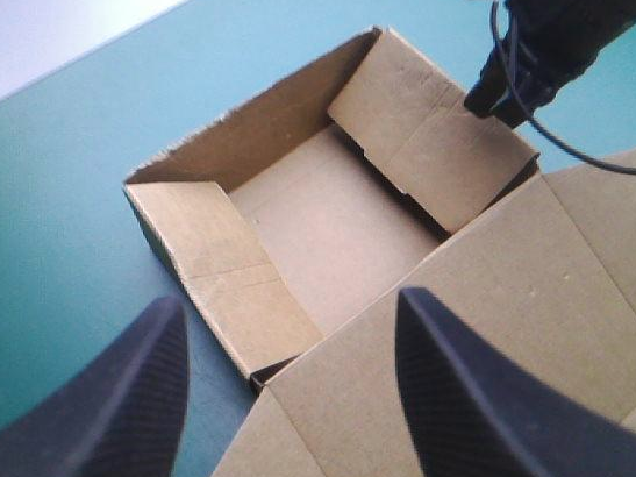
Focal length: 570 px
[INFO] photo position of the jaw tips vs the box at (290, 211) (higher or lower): lower
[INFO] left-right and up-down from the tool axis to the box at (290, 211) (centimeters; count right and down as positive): [1, 15]
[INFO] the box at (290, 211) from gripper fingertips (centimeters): 43
